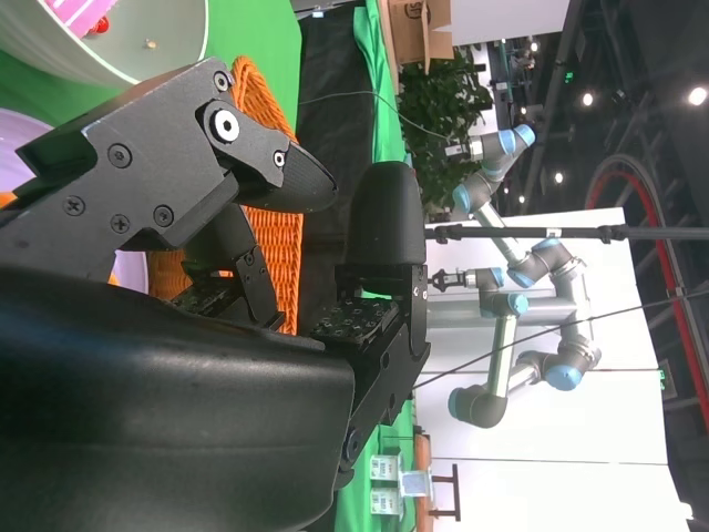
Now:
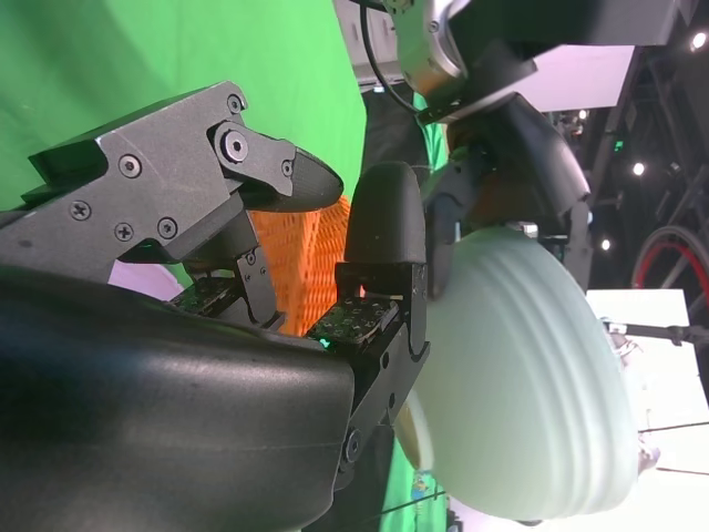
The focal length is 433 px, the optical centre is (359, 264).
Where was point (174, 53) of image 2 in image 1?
out of view
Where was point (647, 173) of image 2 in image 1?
[596, 103]
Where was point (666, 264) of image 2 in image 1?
[614, 192]
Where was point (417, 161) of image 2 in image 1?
[361, 86]
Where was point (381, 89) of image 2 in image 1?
[321, 14]
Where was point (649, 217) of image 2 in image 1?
[598, 147]
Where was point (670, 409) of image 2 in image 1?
[611, 317]
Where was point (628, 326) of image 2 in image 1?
[563, 229]
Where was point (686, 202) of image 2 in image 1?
[631, 129]
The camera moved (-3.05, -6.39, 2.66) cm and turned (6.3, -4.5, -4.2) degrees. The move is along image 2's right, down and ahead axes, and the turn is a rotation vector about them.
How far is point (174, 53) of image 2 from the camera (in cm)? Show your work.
Match in image 1: out of view, so can't triangulate
Depth: about 34.0 cm
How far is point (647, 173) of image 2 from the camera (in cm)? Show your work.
Match in image 1: (596, 103)
Lens distortion: small
Without the rotation = (596, 103) rotated by (-6.3, 4.5, 4.2) degrees = (643, 168)
Parallax in y = 168 - 173 = -5 px, too small to triangulate
Depth: about 477.3 cm
